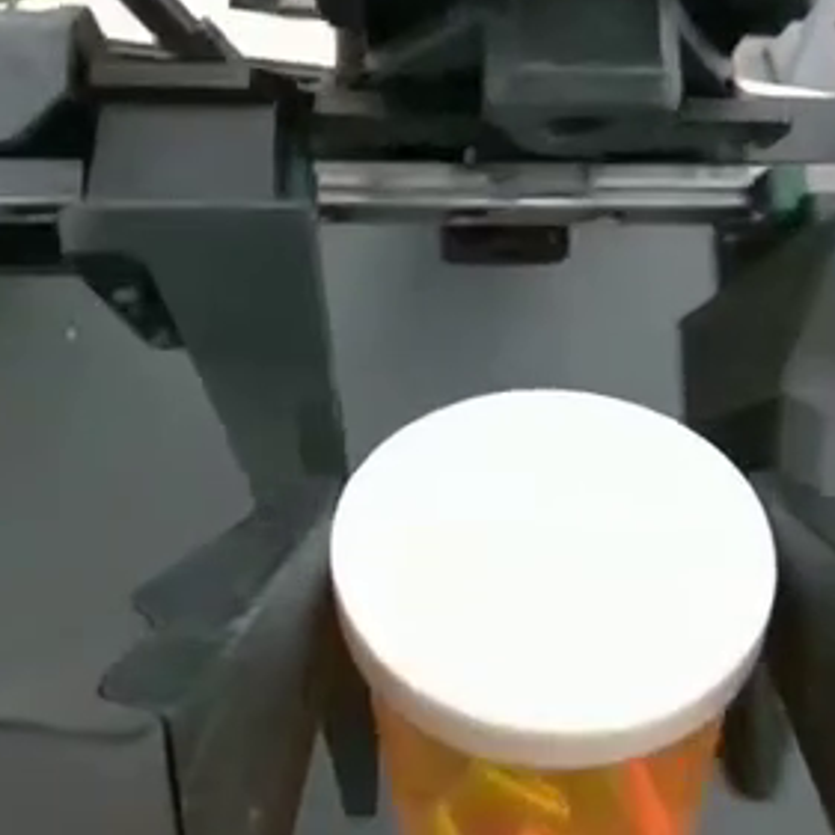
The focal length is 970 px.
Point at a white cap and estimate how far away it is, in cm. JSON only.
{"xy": [554, 554], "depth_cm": 9.3}
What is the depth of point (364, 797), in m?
0.118
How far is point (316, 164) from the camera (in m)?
0.132
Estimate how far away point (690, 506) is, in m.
0.096
